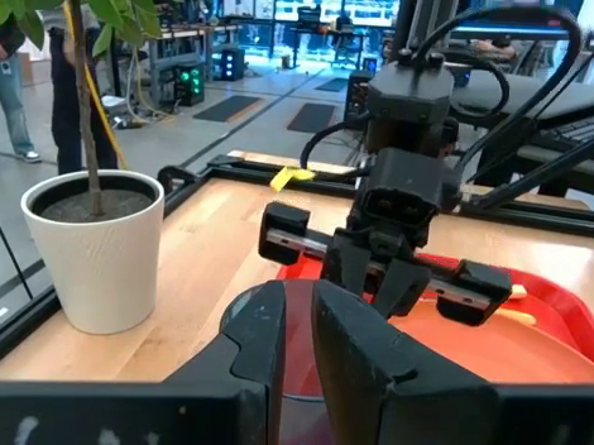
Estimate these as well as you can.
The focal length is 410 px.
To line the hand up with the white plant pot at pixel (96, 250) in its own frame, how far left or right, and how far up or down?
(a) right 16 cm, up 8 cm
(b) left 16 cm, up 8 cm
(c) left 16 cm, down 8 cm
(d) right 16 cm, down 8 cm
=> (c) left 16 cm, down 8 cm
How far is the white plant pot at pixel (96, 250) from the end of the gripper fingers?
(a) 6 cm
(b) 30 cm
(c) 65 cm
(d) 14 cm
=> (b) 30 cm
